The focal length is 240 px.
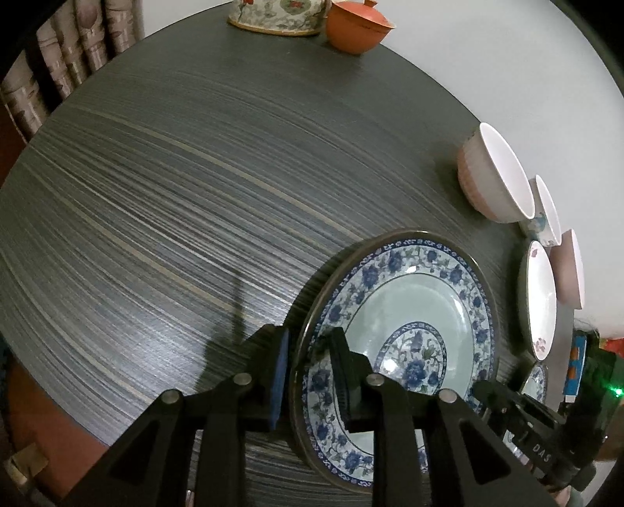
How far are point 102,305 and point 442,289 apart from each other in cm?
23.0

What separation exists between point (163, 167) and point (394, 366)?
0.198 m

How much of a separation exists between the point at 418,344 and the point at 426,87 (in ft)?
1.171

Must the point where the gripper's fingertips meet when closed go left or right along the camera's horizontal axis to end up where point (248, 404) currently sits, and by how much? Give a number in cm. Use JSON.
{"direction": "left", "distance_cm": 2.0}

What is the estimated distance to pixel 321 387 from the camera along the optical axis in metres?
0.118

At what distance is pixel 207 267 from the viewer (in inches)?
4.94

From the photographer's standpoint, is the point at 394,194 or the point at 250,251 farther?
the point at 394,194

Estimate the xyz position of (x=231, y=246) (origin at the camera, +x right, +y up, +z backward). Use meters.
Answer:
(-0.043, 0.013, -0.132)

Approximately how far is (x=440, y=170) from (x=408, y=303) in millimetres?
150

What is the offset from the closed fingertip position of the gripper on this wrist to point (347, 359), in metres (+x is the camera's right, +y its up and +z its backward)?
(0.016, -0.003, 0.036)

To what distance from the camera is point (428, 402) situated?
0.069m

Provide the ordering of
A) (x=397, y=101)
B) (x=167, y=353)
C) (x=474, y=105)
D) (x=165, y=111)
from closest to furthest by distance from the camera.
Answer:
(x=167, y=353), (x=165, y=111), (x=397, y=101), (x=474, y=105)

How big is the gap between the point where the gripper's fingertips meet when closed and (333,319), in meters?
0.015

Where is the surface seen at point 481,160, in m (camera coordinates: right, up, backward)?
(0.153, 0.096, -0.158)

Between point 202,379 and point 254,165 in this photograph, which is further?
point 254,165

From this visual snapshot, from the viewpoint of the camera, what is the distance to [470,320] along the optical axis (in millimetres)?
168

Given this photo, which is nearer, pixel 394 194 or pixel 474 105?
pixel 394 194

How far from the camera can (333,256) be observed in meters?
0.150

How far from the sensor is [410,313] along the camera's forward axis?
153 mm

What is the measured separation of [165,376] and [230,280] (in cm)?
6.7

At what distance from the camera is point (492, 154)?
19.8cm

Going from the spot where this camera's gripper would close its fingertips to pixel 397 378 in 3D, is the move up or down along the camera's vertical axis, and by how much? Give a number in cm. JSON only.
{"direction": "down", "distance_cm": 3.8}

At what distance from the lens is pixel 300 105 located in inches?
6.60

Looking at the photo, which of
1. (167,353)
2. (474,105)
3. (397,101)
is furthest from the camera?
(474,105)

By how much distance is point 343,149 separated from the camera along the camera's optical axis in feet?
0.558

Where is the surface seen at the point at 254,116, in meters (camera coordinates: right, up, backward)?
(-0.040, 0.115, -0.153)
